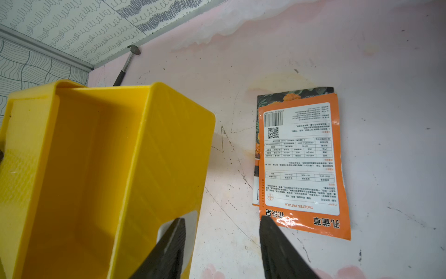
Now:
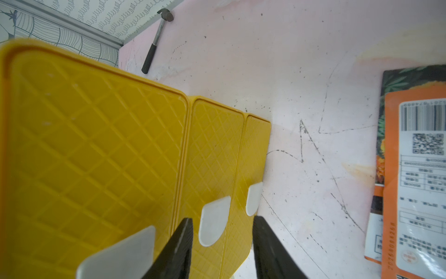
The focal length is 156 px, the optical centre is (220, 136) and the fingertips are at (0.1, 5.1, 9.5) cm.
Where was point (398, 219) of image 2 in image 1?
[265, 176]
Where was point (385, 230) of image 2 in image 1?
[260, 184]
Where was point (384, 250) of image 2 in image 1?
[260, 197]
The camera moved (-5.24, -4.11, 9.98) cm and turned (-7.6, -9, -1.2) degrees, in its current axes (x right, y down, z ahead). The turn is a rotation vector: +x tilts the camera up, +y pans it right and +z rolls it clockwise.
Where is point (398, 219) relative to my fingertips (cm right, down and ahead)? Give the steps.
In image 1: (265, 176)
Lens distortion: small
With the camera's turn undone = (265, 176) rotated by (7.6, 9, 1.2) degrees = (291, 157)
Parallax in x = 291 - 398 = -107 px
Pixels from centre = 291 - 220 = 71 px
Depth = (focal length * move right - pixels from centre * move ahead) / parallax = (156 * (-5.24) - 71 * 9.98) / (-107) = (-817.44 - 708.58) / (-107) = -1526.02 / (-107) = 14.3 cm
Right of the camera ~ 16.3 cm
Down from the camera ~ 7.1 cm
Offset = (right, down, depth) - fingertips = (16.3, 7.1, 14.3) - (0.1, 5.1, 9.5) = (16.2, 2.0, 4.8) cm
Is that point where the fingertips would close? no
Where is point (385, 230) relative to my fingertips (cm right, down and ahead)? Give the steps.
In image 1: (260, 184)
Lens distortion: small
With the camera's turn undone = (260, 184) rotated by (7.6, 9, 1.2) degrees = (285, 165)
Parallax in x = 285 - 385 = -100 px
Pixels from centre = 285 - 220 = 65 px
Depth = (focal length * move right - pixels from centre * move ahead) / parallax = (156 * (-5.24) - 65 * 9.98) / (-100) = (-817.44 - 648.7) / (-100) = -1466.14 / (-100) = 14.7 cm
Right of the camera ~ 15.5 cm
Down from the camera ~ 8.2 cm
Offset = (right, down, depth) - fingertips = (15.5, 8.2, 14.7) - (0.1, 5.1, 9.5) = (15.4, 3.1, 5.2) cm
Is that point where the fingertips would close? no
